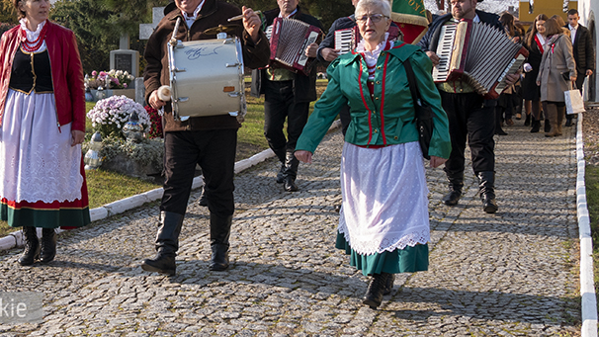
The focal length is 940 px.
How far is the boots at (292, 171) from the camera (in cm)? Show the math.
Edge pixels: (291, 152), (291, 191)
Real size ≈ 35.5 cm
Apparent size = 191 - 152 = 39 px
Distance from the camera = focal length × real size / apparent size = 940 × 35.5 / 39 = 855.6 cm
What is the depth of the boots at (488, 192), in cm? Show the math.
Edge pixels: (485, 170), (489, 213)
Real size ≈ 33.3 cm
Apparent size = √((489 - 485)² + (213 - 170)²) = 43 px
Distance from the camera = focal length × real size / apparent size = 940 × 33.3 / 43 = 728.0 cm
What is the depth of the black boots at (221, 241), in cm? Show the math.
Edge pixels: (221, 215), (220, 271)
Real size ≈ 32.8 cm
Apparent size = √((221 - 220)² + (271 - 215)²) = 56 px
Distance from the camera = focal length × real size / apparent size = 940 × 32.8 / 56 = 550.6 cm
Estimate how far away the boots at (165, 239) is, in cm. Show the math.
Edge pixels: (169, 211), (157, 272)
Real size ≈ 34.6 cm
Apparent size = √((169 - 157)² + (272 - 211)²) = 62 px
Distance from the camera = focal length × real size / apparent size = 940 × 34.6 / 62 = 524.6 cm
